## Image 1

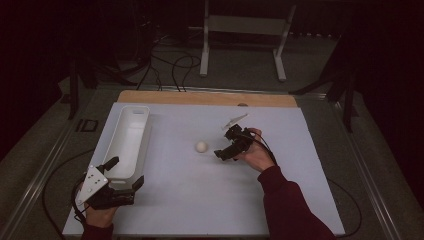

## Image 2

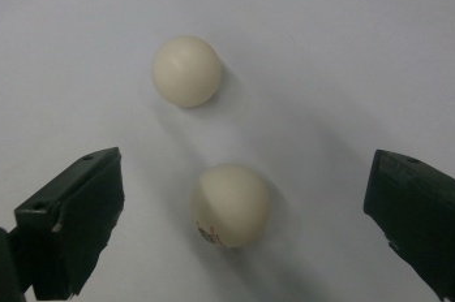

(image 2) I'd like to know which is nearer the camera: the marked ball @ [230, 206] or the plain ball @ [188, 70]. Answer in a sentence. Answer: The marked ball is nearer the lens.
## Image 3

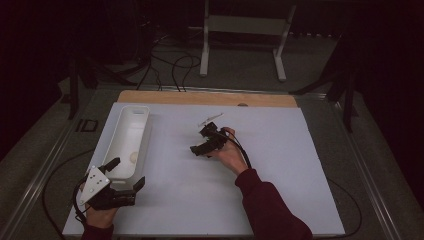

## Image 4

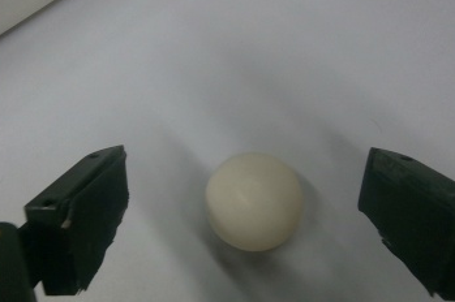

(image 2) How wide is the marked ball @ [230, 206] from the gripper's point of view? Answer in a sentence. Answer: That'd be about 3.6 cm.
